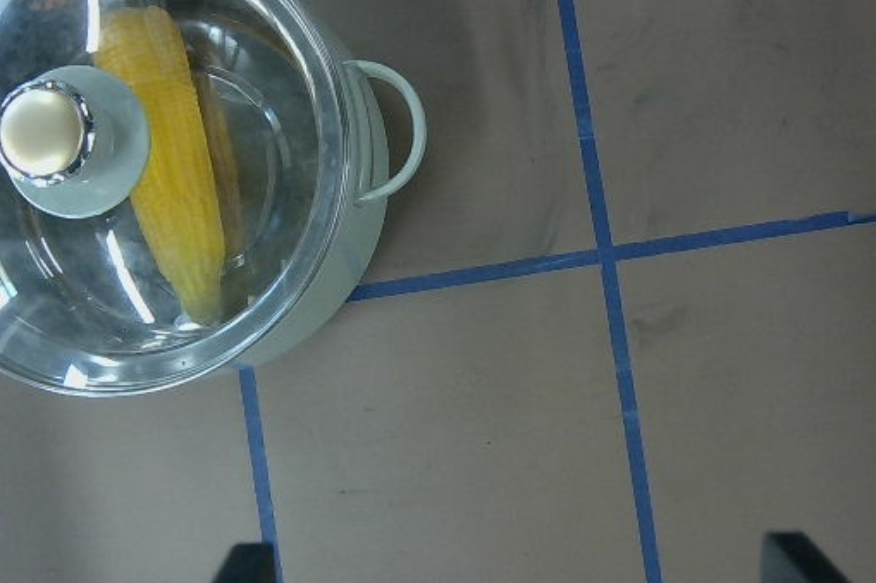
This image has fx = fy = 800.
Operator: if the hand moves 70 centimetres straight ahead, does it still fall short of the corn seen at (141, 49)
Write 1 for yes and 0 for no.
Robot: 0
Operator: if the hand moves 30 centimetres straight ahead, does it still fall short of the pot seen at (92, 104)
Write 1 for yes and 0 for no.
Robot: 0
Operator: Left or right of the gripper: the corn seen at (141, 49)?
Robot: In this image, the corn seen at (141, 49) sits on the gripper's left.
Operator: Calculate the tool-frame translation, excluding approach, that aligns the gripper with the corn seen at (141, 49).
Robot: The alignment correction needed for the corn seen at (141, 49) in the gripper frame is 7.3 inches to the left and 5.8 inches up.
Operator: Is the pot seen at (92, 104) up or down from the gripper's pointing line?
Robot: To aim directly at the pot seen at (92, 104), the end effector must shift, in its own frame, up.
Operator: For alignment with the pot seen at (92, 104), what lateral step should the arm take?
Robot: The off-center distance of the pot seen at (92, 104) from the gripper centerline is 6.8 inches to the left.
